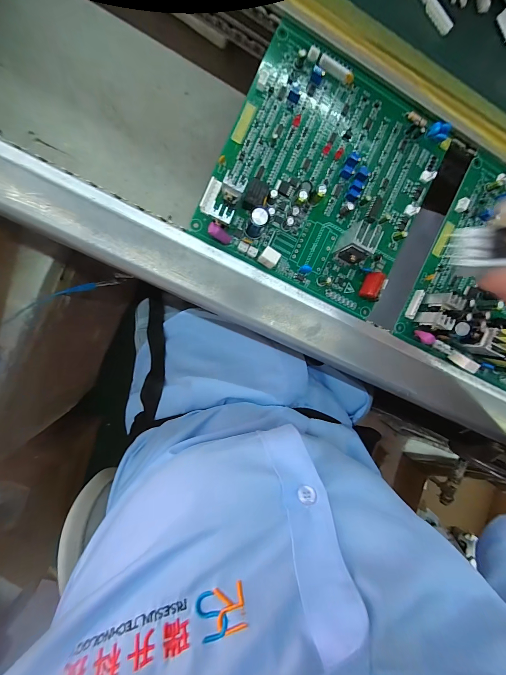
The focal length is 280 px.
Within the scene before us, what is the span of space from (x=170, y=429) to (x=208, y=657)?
19.3 cm

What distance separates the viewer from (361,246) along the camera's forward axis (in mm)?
221

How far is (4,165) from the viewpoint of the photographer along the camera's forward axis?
0.662ft

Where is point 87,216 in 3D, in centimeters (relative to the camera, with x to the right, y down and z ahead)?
(-12.2, -8.9, 21.0)

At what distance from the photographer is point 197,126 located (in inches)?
12.81

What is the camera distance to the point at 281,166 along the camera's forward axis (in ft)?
0.79

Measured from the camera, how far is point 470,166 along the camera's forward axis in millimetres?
268

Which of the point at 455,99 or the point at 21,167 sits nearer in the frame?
the point at 21,167

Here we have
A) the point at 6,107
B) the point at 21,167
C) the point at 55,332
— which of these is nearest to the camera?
the point at 21,167

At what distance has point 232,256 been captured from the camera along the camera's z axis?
238 millimetres

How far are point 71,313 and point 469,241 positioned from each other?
2.088 ft

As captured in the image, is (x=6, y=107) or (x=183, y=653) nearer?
(x=183, y=653)

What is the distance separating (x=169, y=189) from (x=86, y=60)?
0.15 m

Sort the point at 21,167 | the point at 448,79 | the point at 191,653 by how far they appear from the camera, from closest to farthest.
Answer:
the point at 191,653, the point at 21,167, the point at 448,79

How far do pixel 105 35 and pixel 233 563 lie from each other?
48.6 centimetres

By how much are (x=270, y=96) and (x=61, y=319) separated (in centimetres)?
51.0

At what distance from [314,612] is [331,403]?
254 mm

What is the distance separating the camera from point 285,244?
9.74 inches

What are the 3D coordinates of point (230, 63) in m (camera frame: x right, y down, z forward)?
(-0.025, -0.305, 0.318)

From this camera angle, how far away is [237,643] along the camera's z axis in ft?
0.41

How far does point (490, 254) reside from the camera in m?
0.14

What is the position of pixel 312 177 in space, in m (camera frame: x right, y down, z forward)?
(0.051, -0.138, 0.245)
